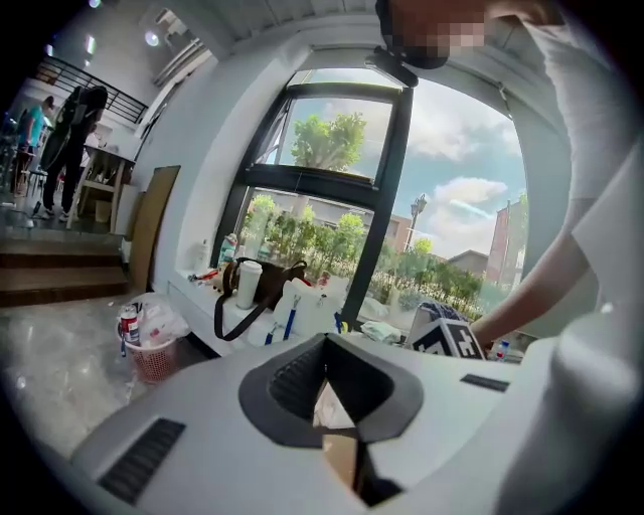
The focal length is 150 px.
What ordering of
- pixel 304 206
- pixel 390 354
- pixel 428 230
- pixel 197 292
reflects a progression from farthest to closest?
pixel 304 206 > pixel 428 230 > pixel 197 292 > pixel 390 354

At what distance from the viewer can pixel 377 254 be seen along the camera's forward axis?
0.638 meters

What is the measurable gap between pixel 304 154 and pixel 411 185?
2.126ft

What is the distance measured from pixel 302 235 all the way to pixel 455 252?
0.830 m

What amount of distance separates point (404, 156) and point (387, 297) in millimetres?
716

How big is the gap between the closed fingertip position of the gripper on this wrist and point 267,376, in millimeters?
67

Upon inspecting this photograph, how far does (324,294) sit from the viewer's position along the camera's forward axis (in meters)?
0.512

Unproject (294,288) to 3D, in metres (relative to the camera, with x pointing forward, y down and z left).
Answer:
(0.526, 0.102, 0.095)

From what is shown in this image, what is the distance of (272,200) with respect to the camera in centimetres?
90.2

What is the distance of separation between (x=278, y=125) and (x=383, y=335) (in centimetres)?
145.0

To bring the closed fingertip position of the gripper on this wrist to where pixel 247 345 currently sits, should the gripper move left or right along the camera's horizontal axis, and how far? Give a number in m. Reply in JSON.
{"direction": "left", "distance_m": 0.295}

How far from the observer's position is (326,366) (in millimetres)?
94

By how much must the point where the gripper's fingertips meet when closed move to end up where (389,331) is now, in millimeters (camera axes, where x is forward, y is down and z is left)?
(402, 219, -250)

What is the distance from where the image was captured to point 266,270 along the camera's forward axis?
0.680m

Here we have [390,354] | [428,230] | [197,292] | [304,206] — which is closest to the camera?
[390,354]

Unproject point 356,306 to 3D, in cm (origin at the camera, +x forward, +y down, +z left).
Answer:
(65.2, 21.1, -15.8)

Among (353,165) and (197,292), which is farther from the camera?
(353,165)

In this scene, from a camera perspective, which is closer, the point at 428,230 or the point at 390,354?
the point at 390,354

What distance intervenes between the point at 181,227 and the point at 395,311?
1201mm

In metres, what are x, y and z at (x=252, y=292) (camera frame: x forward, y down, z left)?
(0.576, 0.134, 0.280)

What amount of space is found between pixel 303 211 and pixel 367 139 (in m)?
0.573

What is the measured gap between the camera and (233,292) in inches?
25.32

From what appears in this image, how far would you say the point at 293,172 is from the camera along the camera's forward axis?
0.763 meters

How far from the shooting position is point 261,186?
0.858 metres

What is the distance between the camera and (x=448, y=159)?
58.3 centimetres

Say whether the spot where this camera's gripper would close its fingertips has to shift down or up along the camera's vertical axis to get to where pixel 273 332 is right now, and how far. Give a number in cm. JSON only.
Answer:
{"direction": "down", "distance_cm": 20.5}
